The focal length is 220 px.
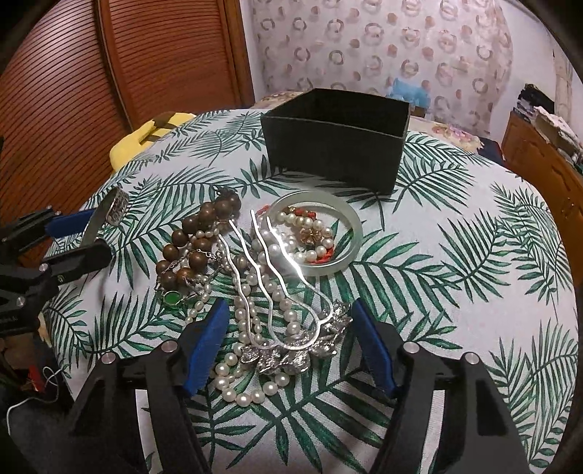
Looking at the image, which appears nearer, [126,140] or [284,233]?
[284,233]

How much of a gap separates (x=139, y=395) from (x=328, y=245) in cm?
16.3

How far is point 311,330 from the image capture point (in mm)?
119

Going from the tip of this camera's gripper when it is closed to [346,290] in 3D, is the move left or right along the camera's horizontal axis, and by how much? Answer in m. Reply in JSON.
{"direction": "right", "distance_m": 0.034}

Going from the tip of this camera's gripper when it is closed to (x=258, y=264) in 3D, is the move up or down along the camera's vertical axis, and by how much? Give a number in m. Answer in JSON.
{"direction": "up", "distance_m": 0.025}

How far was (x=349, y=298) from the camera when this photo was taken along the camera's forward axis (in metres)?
0.13

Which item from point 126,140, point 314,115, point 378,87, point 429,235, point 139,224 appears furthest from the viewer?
point 378,87

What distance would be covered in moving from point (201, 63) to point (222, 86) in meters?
0.21

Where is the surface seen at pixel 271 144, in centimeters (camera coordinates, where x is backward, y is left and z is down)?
(-20.2, 1.8, -9.9)

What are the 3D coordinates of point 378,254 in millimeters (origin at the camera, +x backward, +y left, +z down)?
(-147, -61, 6)

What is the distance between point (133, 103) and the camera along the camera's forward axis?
59.1cm

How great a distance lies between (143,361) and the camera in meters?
0.07

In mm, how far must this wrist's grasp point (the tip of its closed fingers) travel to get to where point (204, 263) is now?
67

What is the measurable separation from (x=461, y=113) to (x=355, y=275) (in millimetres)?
2112

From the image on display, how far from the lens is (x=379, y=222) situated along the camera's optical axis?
16.4 centimetres

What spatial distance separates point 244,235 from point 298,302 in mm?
69

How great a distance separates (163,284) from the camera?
0.453ft

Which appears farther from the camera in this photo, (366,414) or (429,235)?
(429,235)

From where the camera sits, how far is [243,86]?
112.3 centimetres

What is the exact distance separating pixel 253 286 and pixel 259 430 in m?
0.09

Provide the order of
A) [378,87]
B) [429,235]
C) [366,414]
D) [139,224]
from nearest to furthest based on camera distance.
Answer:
[366,414], [429,235], [139,224], [378,87]

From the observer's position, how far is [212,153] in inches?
10.55

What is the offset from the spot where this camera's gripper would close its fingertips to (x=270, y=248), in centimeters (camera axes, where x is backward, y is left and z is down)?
(-1.0, 1.3, -3.5)

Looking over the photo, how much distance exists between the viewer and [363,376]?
0.329 feet

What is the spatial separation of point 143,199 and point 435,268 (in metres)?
0.30

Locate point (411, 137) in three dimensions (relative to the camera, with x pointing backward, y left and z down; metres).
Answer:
(-0.249, -0.166, -0.149)
